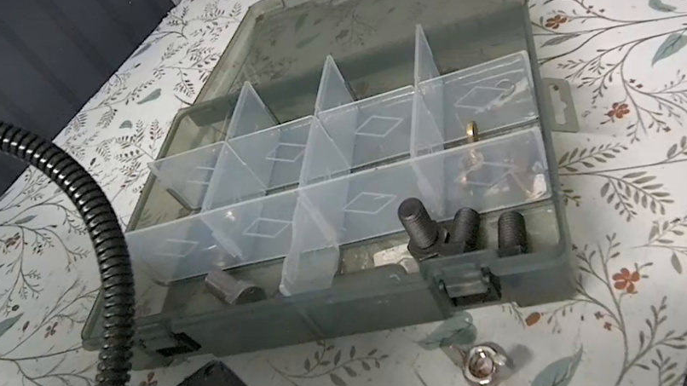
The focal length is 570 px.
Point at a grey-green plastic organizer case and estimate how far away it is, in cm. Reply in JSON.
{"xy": [446, 108], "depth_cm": 36.4}
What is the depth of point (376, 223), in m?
0.357
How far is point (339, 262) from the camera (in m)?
0.373
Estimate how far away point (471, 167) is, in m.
0.321
